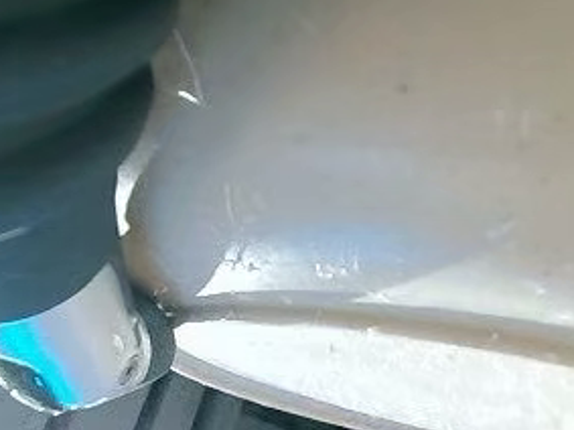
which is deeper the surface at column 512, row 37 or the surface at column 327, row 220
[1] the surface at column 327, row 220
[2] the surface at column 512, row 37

1

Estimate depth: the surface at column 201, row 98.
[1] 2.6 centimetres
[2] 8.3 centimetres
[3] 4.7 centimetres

2

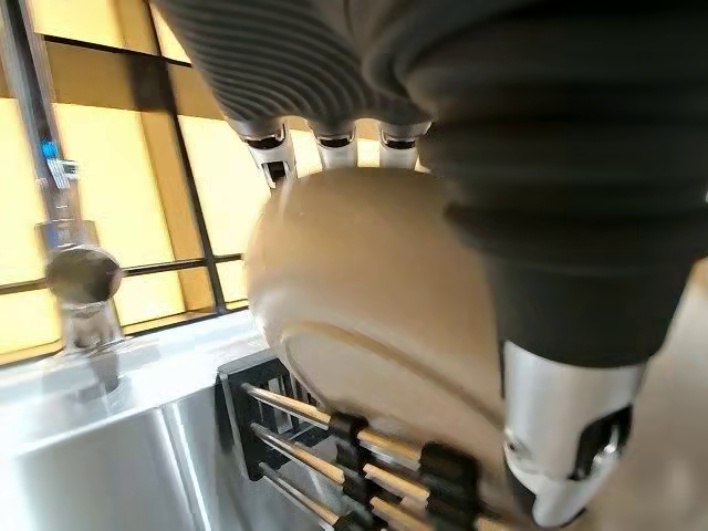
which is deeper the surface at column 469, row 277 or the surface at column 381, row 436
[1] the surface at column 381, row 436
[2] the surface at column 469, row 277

1

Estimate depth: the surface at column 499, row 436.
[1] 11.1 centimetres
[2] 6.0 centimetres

1

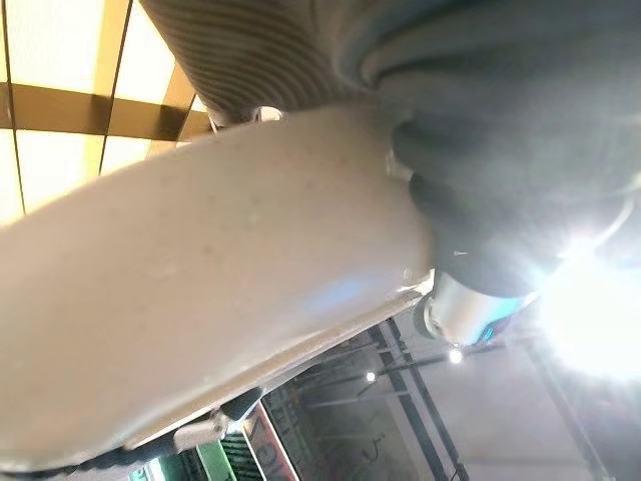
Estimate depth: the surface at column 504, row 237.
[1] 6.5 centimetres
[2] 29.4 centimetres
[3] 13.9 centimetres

1

